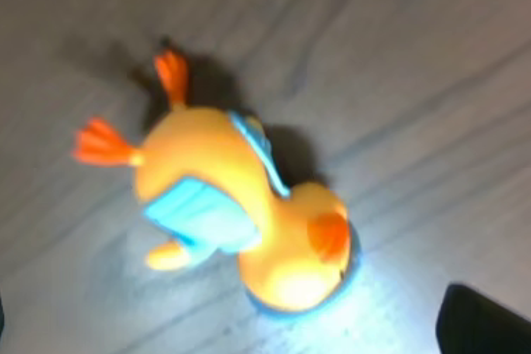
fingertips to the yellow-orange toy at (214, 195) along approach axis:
6.9 centimeters.
